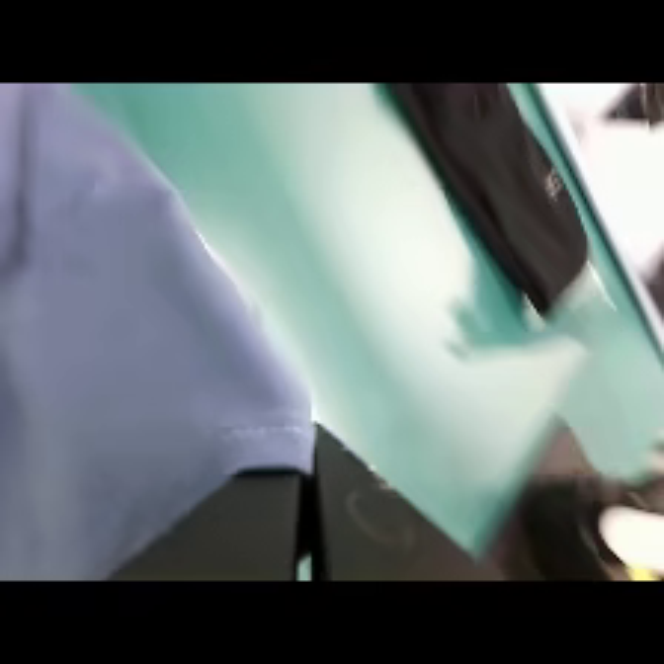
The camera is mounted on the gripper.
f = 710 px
(1) Range to pixel column 475, row 226 in cm? Return JSON.
Solution: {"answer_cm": 89.3}
(2) Between pixel column 289, row 330 and pixel column 425, row 117, which is further from where the shot was taken? Return JSON.
Solution: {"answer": "pixel column 425, row 117"}
(3) What's the range from the camera to pixel column 259, row 200 in cm? Return JSON.
Solution: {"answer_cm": 65.7}
(4) Work out how far pixel column 457, row 235 is from the camera's viewpoint. (in cm) Return JSON.
Solution: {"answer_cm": 85.9}
(5) How far is pixel column 416, row 194 from me, looking through this camera in cm? Return JSON.
Solution: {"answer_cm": 83.1}
(6) distance from camera to pixel column 538, row 478 in cm? Return JSON.
Solution: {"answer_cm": 79.0}
(7) Now find how far pixel column 259, row 200 is from pixel column 457, row 235. (in cm) Return JSON.
Solution: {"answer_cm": 30.2}
